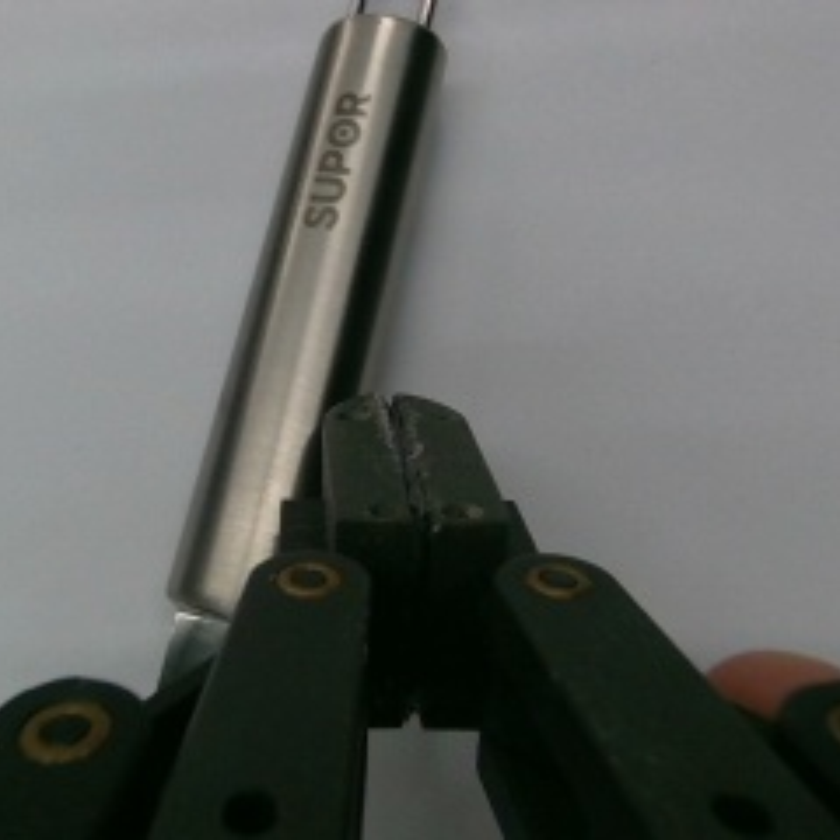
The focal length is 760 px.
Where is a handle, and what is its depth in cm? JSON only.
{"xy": [320, 299], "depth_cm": 11.2}
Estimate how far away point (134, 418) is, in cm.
12.7
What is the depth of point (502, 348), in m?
0.121
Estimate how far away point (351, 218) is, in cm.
11.6
